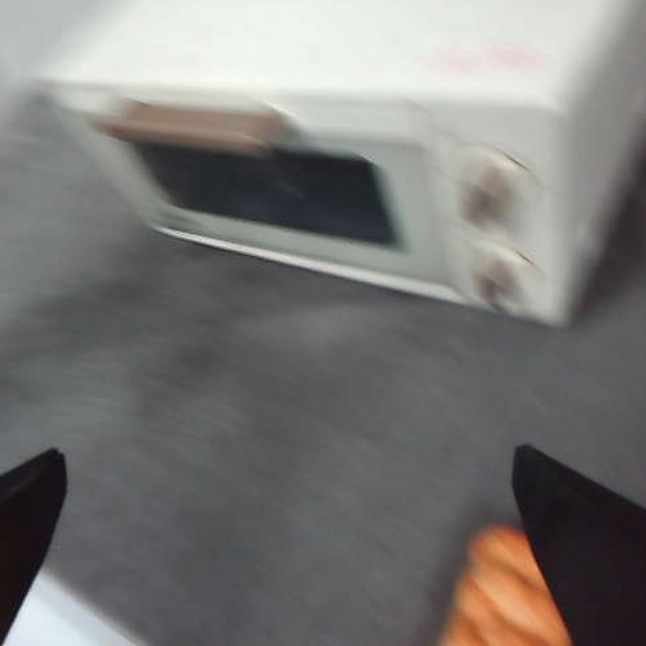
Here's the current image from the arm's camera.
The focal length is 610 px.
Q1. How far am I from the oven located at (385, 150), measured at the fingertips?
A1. About 23.2cm from the oven located at (385, 150).

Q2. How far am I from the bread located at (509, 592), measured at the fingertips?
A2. About 23.1cm from the bread located at (509, 592).

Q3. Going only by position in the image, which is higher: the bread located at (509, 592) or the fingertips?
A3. In the image, the fingertips appear higher than the bread located at (509, 592).

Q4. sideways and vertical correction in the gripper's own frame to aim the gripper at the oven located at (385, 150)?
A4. The gripper should go 5.0cm right and 4.1cm up.

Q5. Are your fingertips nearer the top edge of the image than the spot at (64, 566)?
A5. Yes.

